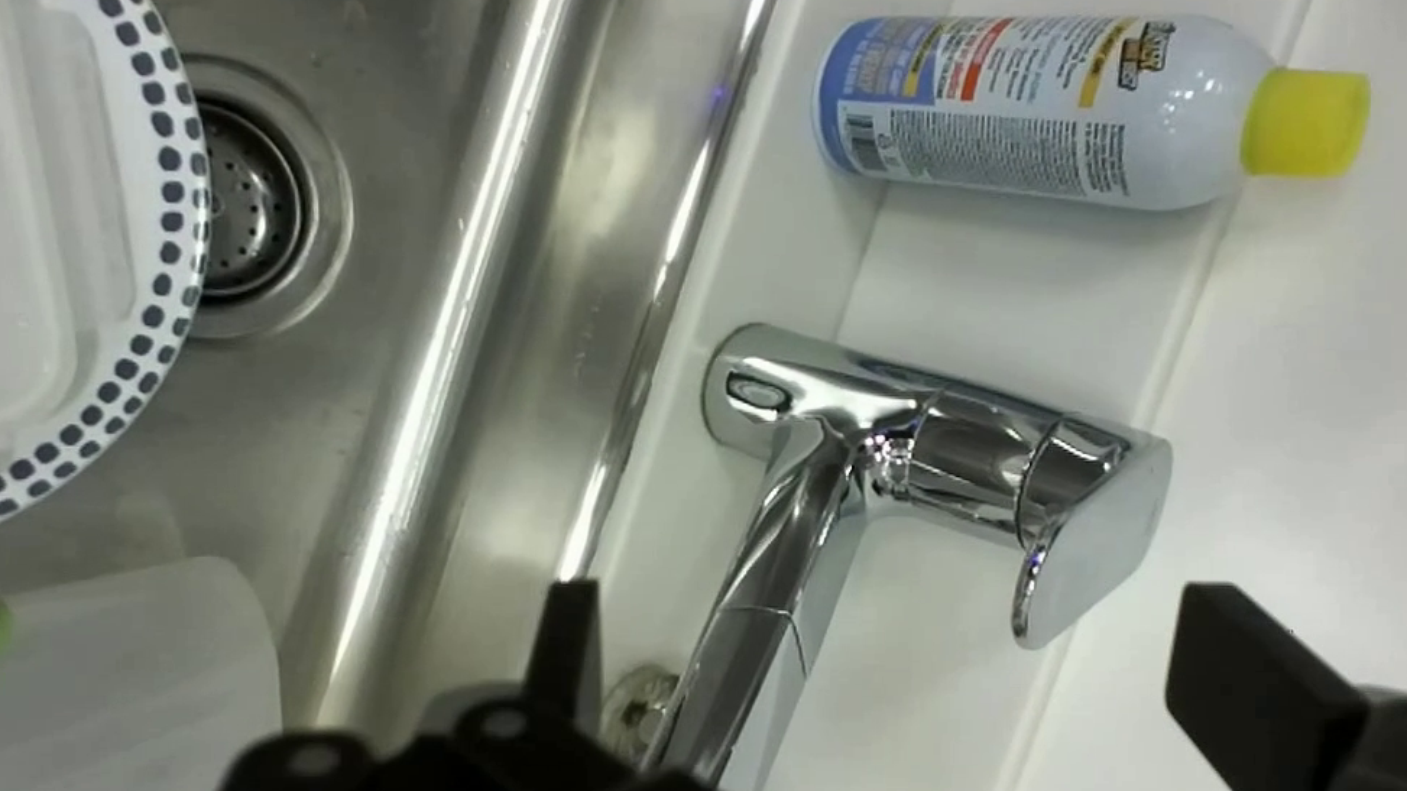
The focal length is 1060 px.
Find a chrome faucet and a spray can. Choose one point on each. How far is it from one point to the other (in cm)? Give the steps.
Chrome faucet: at (966, 450), depth ≈ 38.3 cm
Spray can: at (1054, 109), depth ≈ 37.9 cm
Gap across the image ≈ 12.6 cm
Depth gap = 38.3 - 37.9 = 0.4 cm
Total distance = sqrt(gap across the image^2 + depth gap^2) = sqrt(12.6^2 + 0.4^2) = 12.6 cm
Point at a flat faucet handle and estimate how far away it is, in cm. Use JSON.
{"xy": [1095, 544], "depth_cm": 32.7}
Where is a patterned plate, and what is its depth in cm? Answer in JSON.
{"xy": [142, 341], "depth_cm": 42.0}
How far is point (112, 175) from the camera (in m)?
0.395
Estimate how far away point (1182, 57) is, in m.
0.354
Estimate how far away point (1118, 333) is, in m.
0.426
